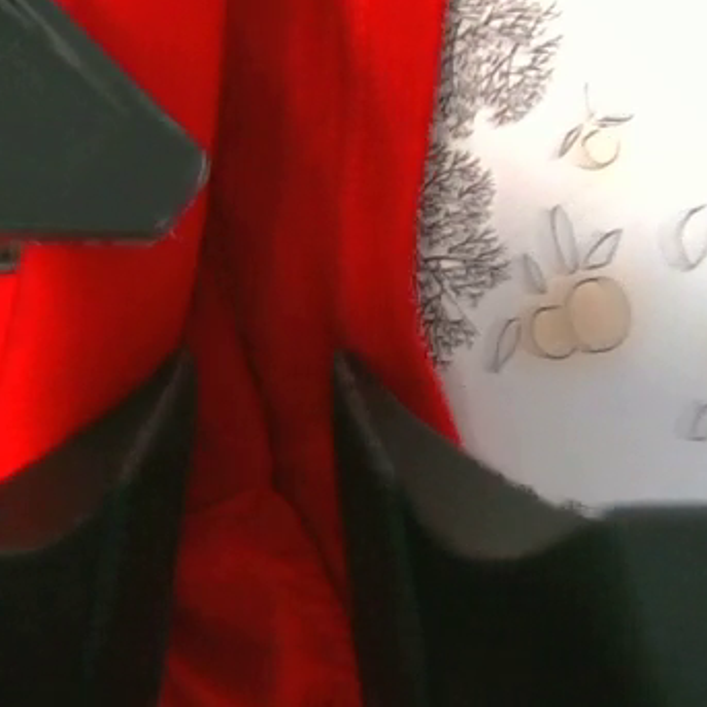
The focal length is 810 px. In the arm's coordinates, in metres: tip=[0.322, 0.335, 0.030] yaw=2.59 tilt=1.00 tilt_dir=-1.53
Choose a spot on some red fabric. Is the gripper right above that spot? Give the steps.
Red fabric: pixel (238, 11)
Where the gripper would land: (267, 365)
Offset right in the picture ~ -0.008 m
Offset up in the picture ~ 0.065 m
Picture right, in the arm's axes = (cos(yaw), sin(yaw)) = (cos(2.59), sin(2.59)) = (-0.852, 0.524)
Picture up, in the arm's axes = (-sin(yaw), cos(yaw)) = (-0.524, -0.852)
Move = offset right * picture right + offset up * picture up = -0.008 * (-0.852, 0.524) + 0.065 * (-0.524, -0.852) = (-0.027, -0.060) m
Target = tip + move = (0.322, 0.335) + (-0.027, -0.060) = (0.295, 0.275) m
Length of the move = sqrt((-0.027)**2 + (-0.060)**2) = 0.066 m
Lined up (within 0.02 m)? 0.066 >= 0.02, so no
